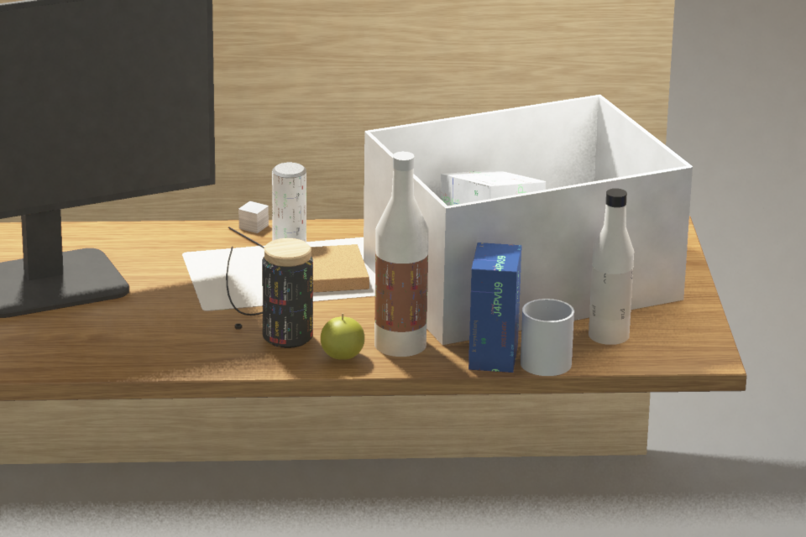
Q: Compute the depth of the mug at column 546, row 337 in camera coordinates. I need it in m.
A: 3.93 meters
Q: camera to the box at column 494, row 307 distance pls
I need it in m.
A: 3.92 meters
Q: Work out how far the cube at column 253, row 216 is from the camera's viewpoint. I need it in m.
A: 4.36 meters
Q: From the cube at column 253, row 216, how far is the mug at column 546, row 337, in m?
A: 0.64 meters
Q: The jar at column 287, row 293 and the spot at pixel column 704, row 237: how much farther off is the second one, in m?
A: 1.92 meters
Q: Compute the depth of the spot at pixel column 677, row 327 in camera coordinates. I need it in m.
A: 4.10 meters
